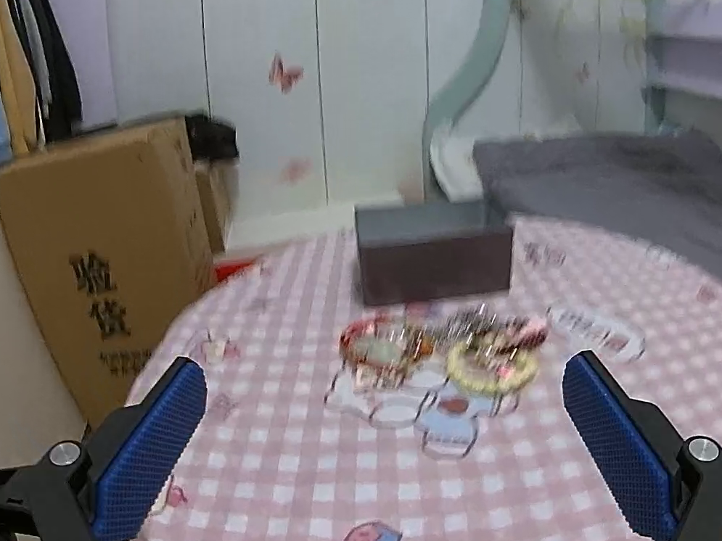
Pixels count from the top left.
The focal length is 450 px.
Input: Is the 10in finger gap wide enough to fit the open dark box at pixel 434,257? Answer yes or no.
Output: Yes.
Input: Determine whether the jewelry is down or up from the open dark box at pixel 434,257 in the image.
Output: down
